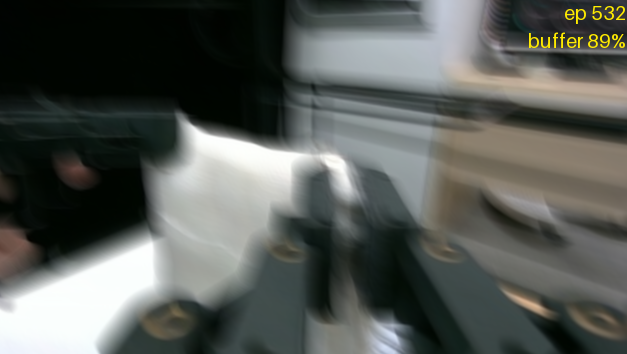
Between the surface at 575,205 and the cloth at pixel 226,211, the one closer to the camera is the cloth at pixel 226,211.
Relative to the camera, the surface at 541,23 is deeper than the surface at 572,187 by 0.20 m.
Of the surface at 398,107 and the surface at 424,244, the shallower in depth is the surface at 424,244.
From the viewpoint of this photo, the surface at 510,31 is 1.50 m away.
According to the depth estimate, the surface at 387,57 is 1.44 m from the camera.
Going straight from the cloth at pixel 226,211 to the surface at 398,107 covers 1.44 m.
